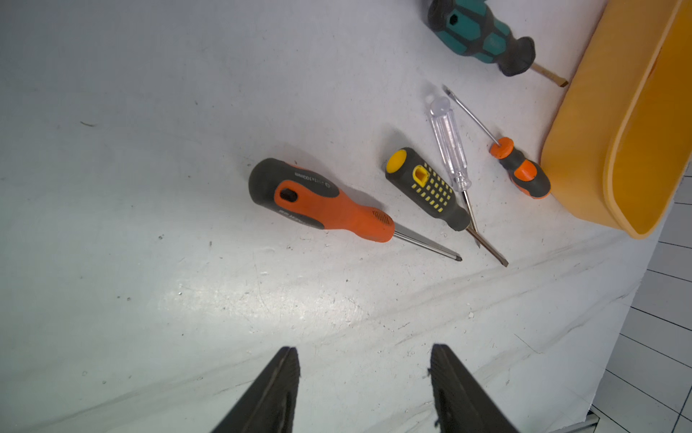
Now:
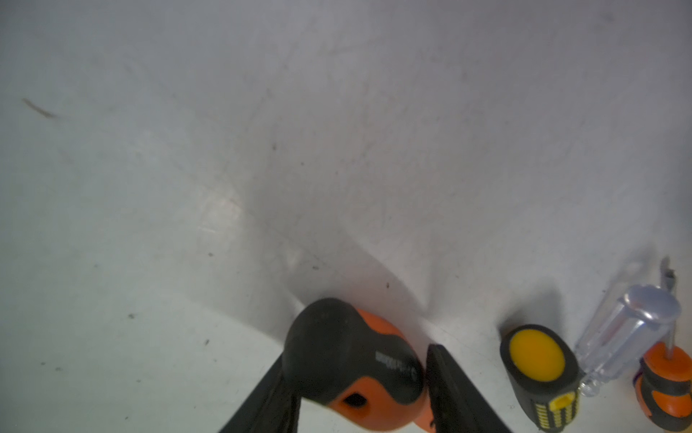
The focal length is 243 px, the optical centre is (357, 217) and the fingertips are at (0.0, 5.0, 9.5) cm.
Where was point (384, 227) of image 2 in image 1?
[271, 125]
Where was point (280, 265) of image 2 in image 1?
[229, 170]
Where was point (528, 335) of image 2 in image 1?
[391, 156]
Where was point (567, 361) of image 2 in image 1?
[408, 152]
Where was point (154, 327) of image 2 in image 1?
[175, 241]
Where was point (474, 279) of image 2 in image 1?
[342, 139]
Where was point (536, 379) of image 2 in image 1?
[399, 170]
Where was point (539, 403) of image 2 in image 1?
[411, 184]
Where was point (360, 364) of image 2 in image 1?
[284, 176]
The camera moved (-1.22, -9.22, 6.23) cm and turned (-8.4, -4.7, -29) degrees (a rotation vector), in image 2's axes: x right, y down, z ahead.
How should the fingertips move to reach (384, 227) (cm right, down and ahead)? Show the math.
Same point in image 1: (271, 125)
Lens distortion: small
Without the rotation = (271, 125) rotated by (8.4, 4.7, 29) degrees = (353, 57)
Parallax in y = 57 − 227 = -170 px
Pixels from centre = 57 − 217 = -160 px
Depth = (focal length × move down − pixels from centre × move ahead) / parallax = (243 × (-9.22) − (-160) × 6.23) / (-170) = (-2240.46 − (-996.8)) / (-170) = -1243.66 / (-170) = 7.3 cm
Right of the camera = (x − centre x) × depth / focal length = (384 − 357) × 7.3 / 243 = 0.8 cm
Down from the camera = (y − centre y) × depth / focal length = (227 − 217) × 7.3 / 243 = 0.3 cm
From the fingertips = (right, down, depth) − fingertips = (0.8, 0.3, 7.3) − (0.0, 5.0, 9.5) = (0.8, -4.7, -2.2) cm
Would the fingertips close on that exact spot? no
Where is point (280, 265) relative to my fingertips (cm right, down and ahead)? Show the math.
Same point in image 1: (229, 170)
Lens distortion: small
Without the rotation = (229, 170) rotated by (8.4, 4.7, 29) degrees = (294, 82)
Parallax in y = 82 − 265 = -183 px
Pixels from centre = 82 − 217 = -135 px
Depth = (focal length × move down − pixels from centre × move ahead) / parallax = (243 × (-9.22) − (-135) × 6.23) / (-183) = (-2240.46 − (-841.05)) / (-183) = -1399.41 / (-183) = 7.6 cm
Right of the camera = (x − centre x) × depth / focal length = (280 − 357) × 7.6 / 243 = -2.4 cm
Down from the camera = (y − centre y) × depth / focal length = (265 − 217) × 7.6 / 243 = 1.5 cm
From the fingertips = (right, down, depth) − fingertips = (-2.4, 1.5, 7.6) − (0.0, 5.0, 9.5) = (-2.4, -3.5, -1.9) cm
Would the fingertips close on that exact spot? no
